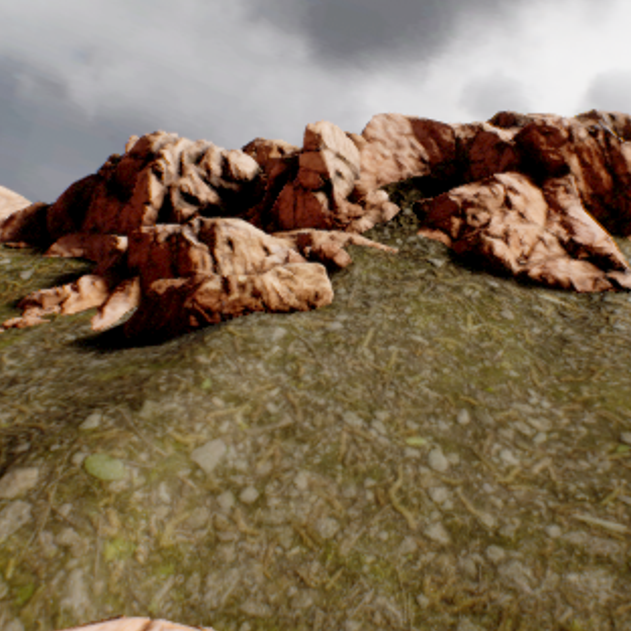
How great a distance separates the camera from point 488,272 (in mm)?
42482

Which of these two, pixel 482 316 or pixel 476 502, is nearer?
pixel 476 502

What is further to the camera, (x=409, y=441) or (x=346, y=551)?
(x=409, y=441)

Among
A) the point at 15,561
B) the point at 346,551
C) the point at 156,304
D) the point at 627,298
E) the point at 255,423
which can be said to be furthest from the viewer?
the point at 627,298

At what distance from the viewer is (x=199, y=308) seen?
113ft

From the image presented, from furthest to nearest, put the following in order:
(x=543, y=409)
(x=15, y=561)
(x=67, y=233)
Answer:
(x=67, y=233), (x=543, y=409), (x=15, y=561)

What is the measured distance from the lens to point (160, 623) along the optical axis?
61.4 feet

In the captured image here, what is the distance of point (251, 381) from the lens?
2996 centimetres

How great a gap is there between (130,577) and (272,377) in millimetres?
10941

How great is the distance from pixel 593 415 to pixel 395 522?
11.6 metres

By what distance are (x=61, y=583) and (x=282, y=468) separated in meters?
8.13

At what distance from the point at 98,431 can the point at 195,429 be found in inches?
137

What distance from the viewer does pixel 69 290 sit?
146ft

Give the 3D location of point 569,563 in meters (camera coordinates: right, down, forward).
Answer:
(8.32, 7.89, 21.84)

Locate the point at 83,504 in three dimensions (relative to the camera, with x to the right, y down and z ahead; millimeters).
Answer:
(-7311, 5858, 22835)

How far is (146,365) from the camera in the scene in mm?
30997

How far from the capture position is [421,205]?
49.0m

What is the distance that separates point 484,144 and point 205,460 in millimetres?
37361

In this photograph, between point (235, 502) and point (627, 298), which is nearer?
point (235, 502)

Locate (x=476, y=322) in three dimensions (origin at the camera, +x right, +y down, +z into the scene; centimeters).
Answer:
(929, 29, 3684)

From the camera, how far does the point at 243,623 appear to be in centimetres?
2049

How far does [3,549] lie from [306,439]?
10.8 m

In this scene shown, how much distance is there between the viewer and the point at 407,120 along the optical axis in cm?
5699
